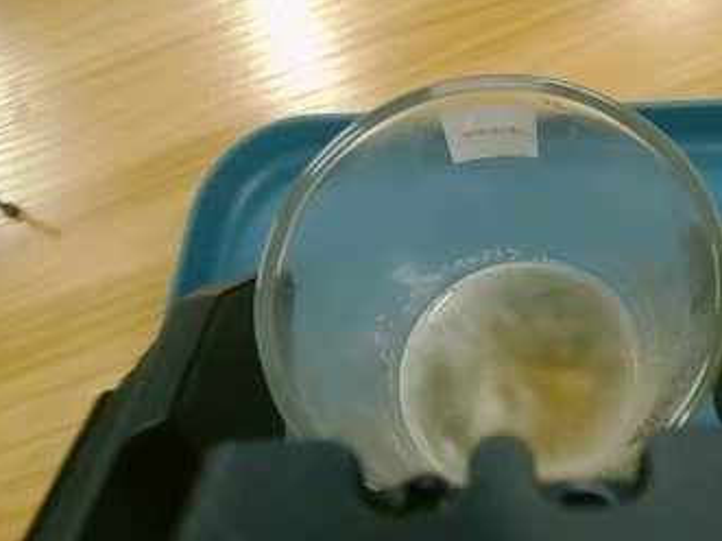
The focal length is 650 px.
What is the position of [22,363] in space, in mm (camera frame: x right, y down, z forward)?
(-107, 30, 233)

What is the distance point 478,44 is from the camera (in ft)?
0.721

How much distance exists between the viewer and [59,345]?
231 mm

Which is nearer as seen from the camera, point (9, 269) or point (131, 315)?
point (131, 315)

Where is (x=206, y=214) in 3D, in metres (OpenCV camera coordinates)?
(-0.046, -0.017, 0.214)

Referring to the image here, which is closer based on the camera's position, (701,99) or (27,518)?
(701,99)

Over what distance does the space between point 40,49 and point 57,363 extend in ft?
0.441

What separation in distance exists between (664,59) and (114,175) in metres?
0.191

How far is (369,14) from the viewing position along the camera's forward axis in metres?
0.240

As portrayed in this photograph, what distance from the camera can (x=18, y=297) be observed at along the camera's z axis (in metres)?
0.245

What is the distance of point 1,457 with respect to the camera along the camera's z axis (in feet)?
0.731

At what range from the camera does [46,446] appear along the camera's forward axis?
218 millimetres

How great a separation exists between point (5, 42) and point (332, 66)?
0.476ft

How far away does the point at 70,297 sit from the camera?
237 mm

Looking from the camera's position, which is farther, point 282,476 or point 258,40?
point 258,40

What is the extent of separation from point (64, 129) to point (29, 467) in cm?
12.3

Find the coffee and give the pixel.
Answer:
(526, 369)

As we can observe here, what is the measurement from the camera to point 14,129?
27.6 centimetres
